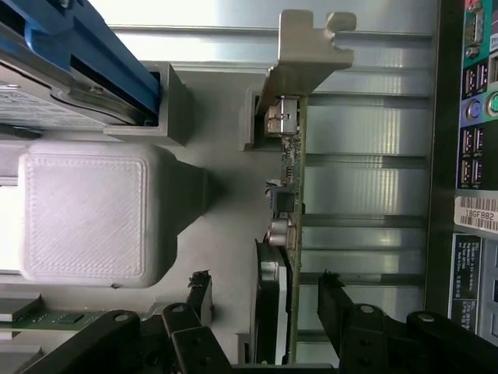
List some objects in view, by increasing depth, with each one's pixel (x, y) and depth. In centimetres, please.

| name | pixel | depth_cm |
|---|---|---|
| white plastic block | [95, 213] | 5.6 |
| green circuit board | [293, 146] | 12.7 |
| green circuit board | [42, 319] | 18.5 |

